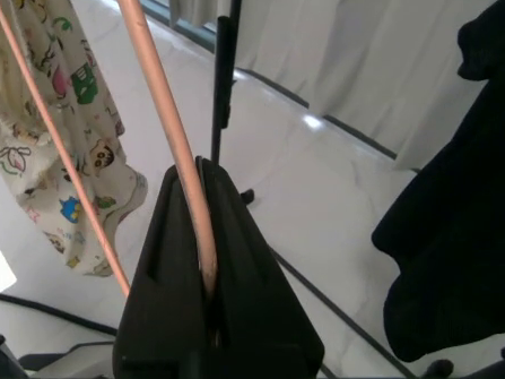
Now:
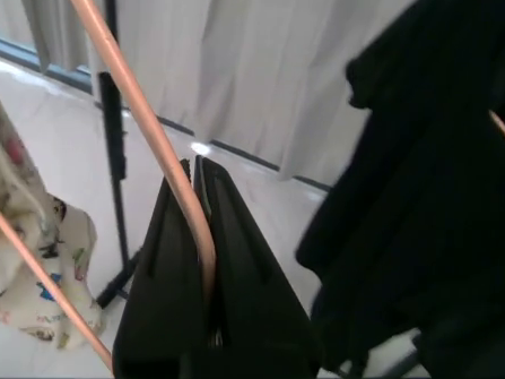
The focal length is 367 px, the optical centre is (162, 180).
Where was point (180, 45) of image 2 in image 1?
[312, 10]
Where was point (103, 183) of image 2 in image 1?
[206, 138]
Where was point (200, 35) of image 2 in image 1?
[337, 0]
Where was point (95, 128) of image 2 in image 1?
[209, 82]
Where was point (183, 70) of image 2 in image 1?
[311, 37]
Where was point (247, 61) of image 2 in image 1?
[386, 33]
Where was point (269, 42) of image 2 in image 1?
[417, 13]
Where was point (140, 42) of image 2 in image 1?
[271, 3]
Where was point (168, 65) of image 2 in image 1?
[296, 30]
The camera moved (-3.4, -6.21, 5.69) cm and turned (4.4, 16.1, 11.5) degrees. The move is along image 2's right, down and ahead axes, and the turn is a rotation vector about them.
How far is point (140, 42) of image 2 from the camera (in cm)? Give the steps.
In image 1: (271, 3)
Lens distortion: small
Corrected for the turn = (271, 3) rotated by (-4.4, -16.1, -11.5) degrees = (132, 34)
Disparity in x = 132 - 140 = -8 px, too small to triangulate
Depth ≈ 159.1 cm
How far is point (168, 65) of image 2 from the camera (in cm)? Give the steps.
In image 1: (296, 30)
Lens distortion: small
Corrected for the turn = (296, 30) rotated by (-4.4, -16.1, -11.5) degrees = (159, 56)
Disparity in x = 159 - 168 = -9 px, too small to triangulate
Depth ≈ 158.5 cm
